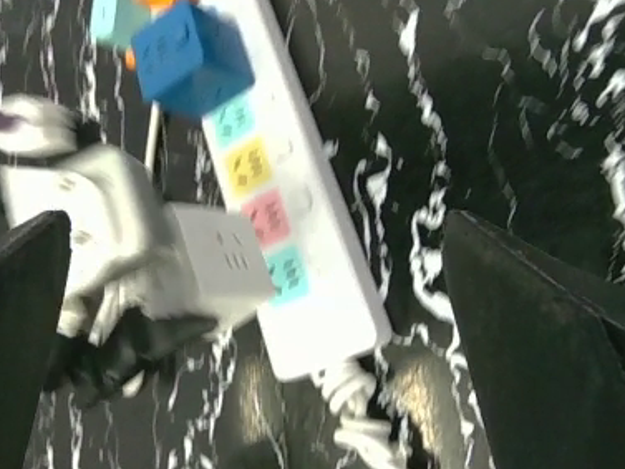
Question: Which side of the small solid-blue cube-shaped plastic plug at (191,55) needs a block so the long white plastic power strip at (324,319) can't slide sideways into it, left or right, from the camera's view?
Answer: Right.

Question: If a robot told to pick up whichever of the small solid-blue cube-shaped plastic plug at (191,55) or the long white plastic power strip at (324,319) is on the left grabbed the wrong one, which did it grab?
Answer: The long white plastic power strip.

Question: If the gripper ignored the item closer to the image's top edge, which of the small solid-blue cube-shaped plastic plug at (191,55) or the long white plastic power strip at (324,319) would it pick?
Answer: The long white plastic power strip.

